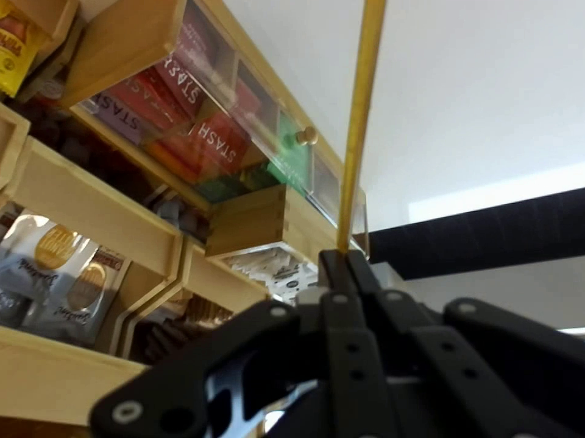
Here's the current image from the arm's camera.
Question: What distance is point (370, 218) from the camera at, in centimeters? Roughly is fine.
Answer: 62 centimeters

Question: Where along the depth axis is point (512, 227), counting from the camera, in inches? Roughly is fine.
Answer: 76 inches

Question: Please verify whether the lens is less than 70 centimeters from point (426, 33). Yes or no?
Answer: Yes

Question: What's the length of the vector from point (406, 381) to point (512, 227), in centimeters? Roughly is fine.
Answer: 205 centimeters

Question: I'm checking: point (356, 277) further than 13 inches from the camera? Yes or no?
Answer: No

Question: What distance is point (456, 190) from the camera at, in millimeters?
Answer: 556 millimeters

